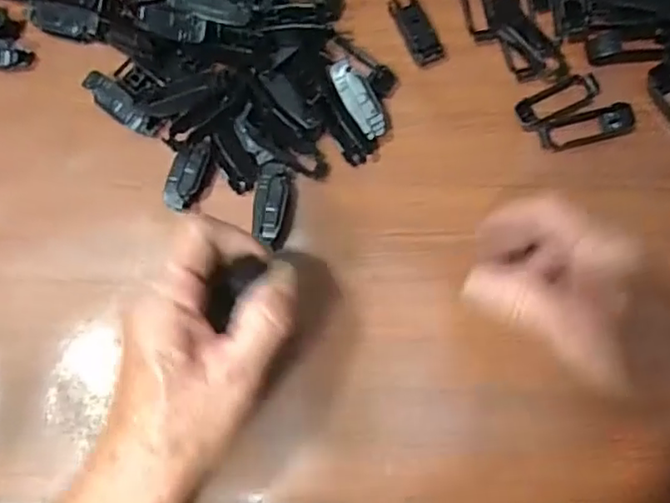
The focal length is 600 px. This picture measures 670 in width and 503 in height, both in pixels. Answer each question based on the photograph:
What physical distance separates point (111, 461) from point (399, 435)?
155 millimetres

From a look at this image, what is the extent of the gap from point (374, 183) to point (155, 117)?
0.445 feet

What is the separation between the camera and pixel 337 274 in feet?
1.141

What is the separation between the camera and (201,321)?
0.251 metres

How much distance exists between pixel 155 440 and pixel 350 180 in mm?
191

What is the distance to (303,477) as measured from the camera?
33.1 cm

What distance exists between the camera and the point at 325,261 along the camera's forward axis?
13.78 inches

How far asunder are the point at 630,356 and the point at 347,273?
156mm

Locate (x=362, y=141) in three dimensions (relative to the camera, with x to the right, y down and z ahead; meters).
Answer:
(0.016, -0.064, 0.350)

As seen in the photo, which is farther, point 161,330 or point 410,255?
point 410,255

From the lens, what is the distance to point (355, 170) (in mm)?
364

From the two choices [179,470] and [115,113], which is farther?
[115,113]

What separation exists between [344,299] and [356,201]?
6.0 cm

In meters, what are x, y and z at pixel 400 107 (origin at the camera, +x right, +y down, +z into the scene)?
(0.041, -0.089, 0.371)

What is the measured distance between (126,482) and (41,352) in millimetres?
150

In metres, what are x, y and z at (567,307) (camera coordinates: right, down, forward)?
(0.104, 0.025, 0.266)

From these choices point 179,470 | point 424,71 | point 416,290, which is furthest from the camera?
point 424,71

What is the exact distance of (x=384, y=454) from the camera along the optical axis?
0.330m

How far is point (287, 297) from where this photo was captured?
262 millimetres

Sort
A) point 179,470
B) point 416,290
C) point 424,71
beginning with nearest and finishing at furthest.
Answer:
point 179,470, point 416,290, point 424,71

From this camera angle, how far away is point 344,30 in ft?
1.268

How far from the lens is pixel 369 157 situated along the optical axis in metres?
0.364

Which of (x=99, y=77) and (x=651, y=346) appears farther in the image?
(x=99, y=77)
